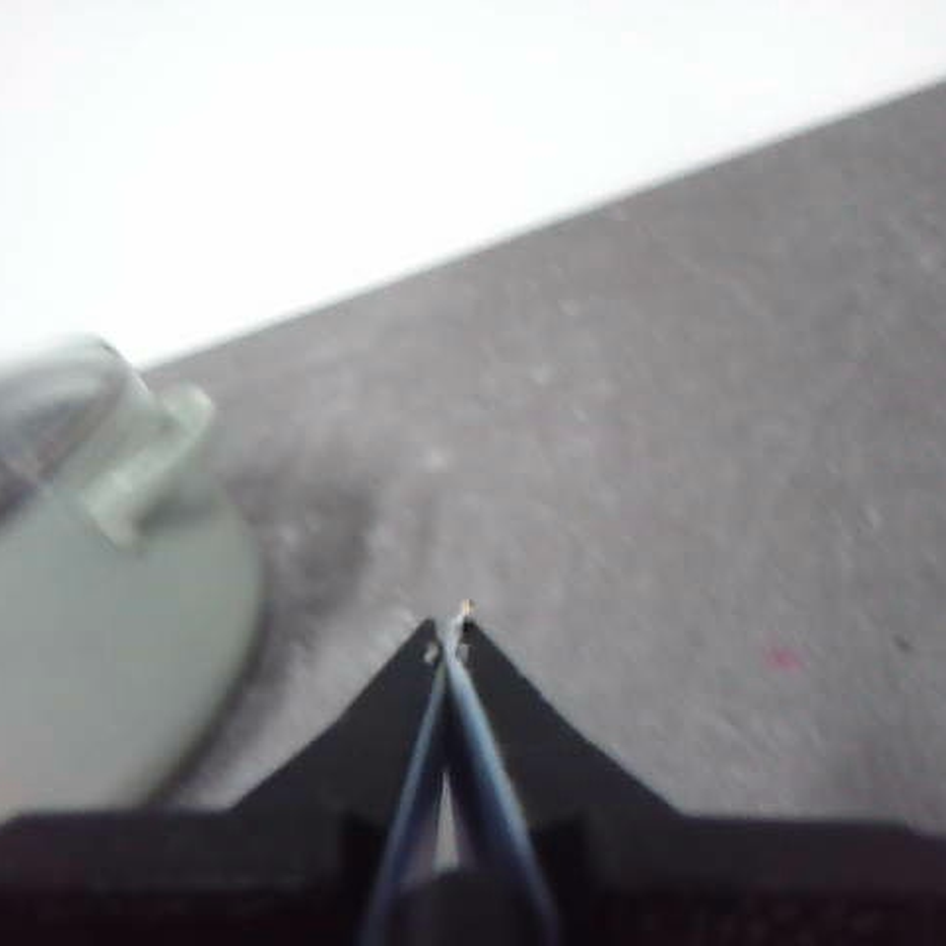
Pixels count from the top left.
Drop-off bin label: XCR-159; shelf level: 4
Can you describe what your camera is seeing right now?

Your dark gripper points out over a grey surface, with a blurry pale green rounded object on the left and a bright white area across the top.

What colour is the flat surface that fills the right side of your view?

The surface is grey.

For this image, determine the depth of the spot at (60, 631).

~12.1 in

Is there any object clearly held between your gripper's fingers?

No, your fingertips are together and no object is clearly held between them.

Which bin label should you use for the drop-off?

You should use the bin labelled XCR-159.

